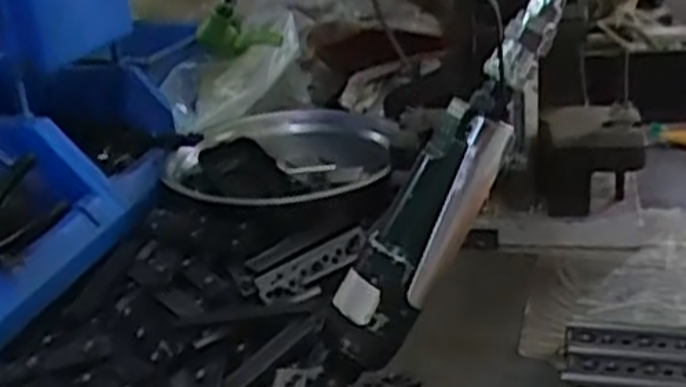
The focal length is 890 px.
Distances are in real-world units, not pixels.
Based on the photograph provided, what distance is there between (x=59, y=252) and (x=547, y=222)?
34.9cm

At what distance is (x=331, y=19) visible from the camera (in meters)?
0.924

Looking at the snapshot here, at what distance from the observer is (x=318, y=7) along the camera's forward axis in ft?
2.964

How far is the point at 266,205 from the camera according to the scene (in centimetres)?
64.6

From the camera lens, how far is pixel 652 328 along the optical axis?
533 mm

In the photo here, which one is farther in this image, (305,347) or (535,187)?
(535,187)

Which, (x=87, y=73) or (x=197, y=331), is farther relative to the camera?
(x=87, y=73)

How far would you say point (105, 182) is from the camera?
0.663m

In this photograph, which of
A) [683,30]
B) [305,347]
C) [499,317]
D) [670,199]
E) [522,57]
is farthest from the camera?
[683,30]

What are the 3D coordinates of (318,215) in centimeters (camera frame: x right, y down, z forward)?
(-1.8, 1.6, 65.1)

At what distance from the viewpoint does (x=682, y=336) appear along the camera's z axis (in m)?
0.521

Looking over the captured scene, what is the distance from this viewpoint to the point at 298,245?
0.640 m

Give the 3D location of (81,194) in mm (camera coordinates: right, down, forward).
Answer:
(-191, 1, 650)

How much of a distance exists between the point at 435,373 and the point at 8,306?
0.261 meters

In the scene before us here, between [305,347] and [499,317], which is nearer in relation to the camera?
[305,347]

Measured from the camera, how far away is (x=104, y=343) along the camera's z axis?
0.531m

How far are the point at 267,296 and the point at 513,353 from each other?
16.6 cm

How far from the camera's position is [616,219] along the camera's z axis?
655mm

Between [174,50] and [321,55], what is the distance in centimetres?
15.5

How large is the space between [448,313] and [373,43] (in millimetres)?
429

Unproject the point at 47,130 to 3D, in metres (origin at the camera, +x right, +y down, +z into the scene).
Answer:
(-0.217, -0.047, 0.654)

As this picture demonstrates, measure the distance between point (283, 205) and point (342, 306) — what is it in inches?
8.49

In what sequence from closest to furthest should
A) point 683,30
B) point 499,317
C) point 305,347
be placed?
point 305,347, point 499,317, point 683,30
